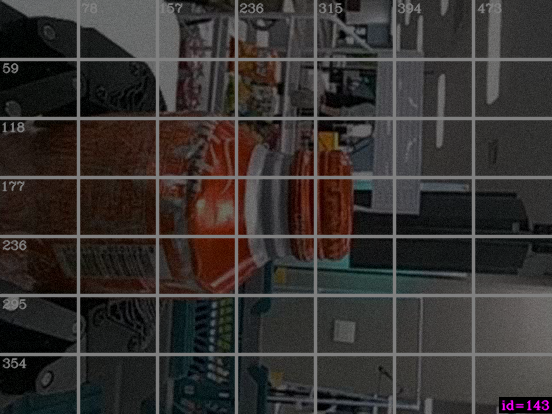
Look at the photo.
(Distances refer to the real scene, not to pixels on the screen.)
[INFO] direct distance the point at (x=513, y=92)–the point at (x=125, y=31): 3.97 m
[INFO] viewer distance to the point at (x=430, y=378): 2.12 m
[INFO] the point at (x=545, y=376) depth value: 1.99 m
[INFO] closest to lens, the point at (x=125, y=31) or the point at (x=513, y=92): The point at (x=125, y=31)
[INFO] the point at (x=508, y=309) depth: 2.04 m
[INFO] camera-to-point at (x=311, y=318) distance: 2.28 m
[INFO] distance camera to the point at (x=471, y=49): 4.77 m
